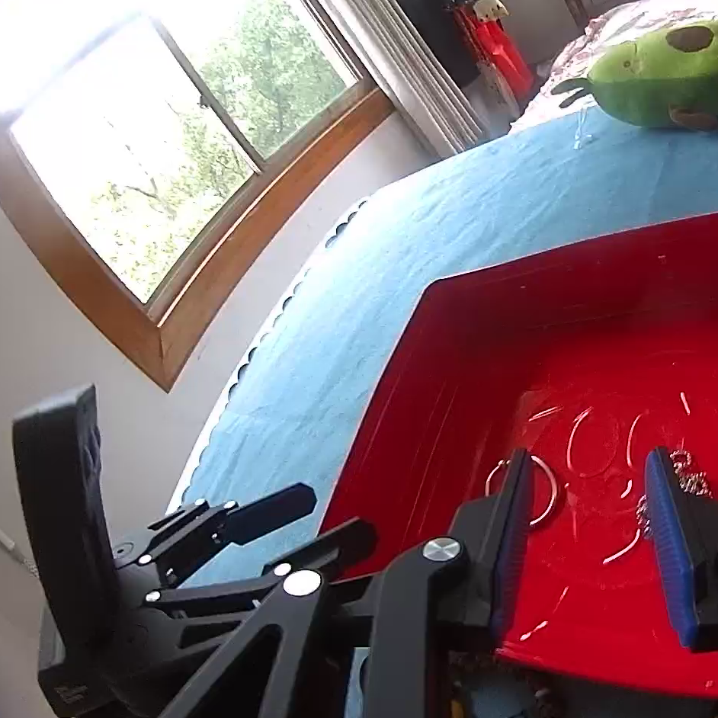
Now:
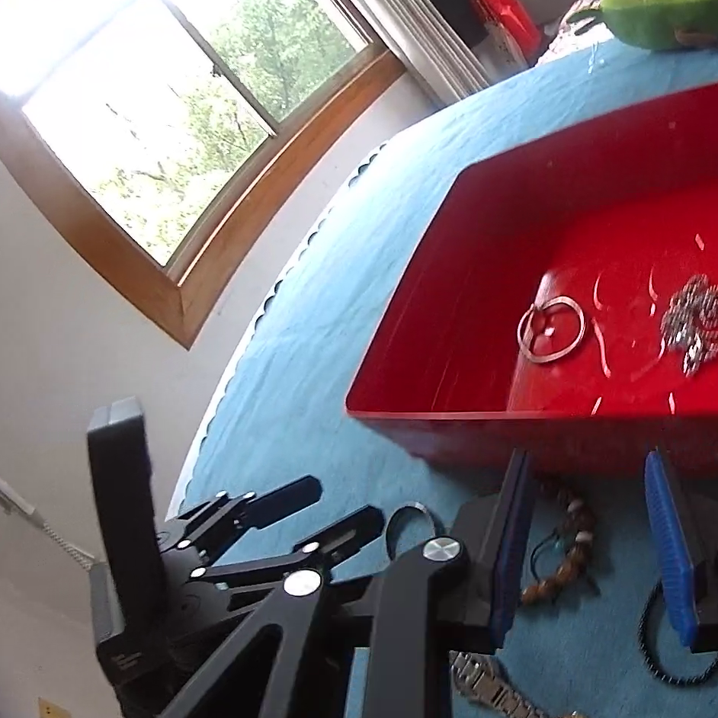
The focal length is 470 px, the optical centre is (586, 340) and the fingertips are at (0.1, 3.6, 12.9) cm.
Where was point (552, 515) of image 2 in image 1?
[520, 696]
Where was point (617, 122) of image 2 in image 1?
[599, 249]
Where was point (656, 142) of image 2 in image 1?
[643, 272]
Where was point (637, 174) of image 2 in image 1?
[621, 303]
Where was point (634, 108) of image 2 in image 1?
[619, 235]
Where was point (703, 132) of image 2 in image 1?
[697, 265]
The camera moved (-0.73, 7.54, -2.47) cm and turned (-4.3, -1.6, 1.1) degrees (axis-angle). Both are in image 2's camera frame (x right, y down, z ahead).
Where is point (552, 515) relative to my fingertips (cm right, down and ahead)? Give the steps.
In image 1: (520, 696)
Lens distortion: too large to triangulate
Depth by eye ≈ 22.5 cm
Right of the camera ≈ -1.7 cm
Down from the camera ≈ 8.8 cm
From the fingertips = (right, down, depth) - fingertips = (-1.7, 8.8, 22.5) - (0.1, 3.6, 12.9) = (-1.8, 5.2, 9.6) cm
Is that point where the fingertips would close? no
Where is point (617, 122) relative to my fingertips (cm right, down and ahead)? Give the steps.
In image 1: (599, 249)
Lens distortion: too large to triangulate
Depth by eye ≈ 30.0 cm
Right of the camera ≈ 2.1 cm
Down from the camera ≈ -15.2 cm
From the fingertips = (right, down, depth) - fingertips = (2.1, -15.2, 30.0) - (0.1, 3.6, 12.9) = (2.0, -18.8, 17.1) cm
Is that point where the fingertips would close? no
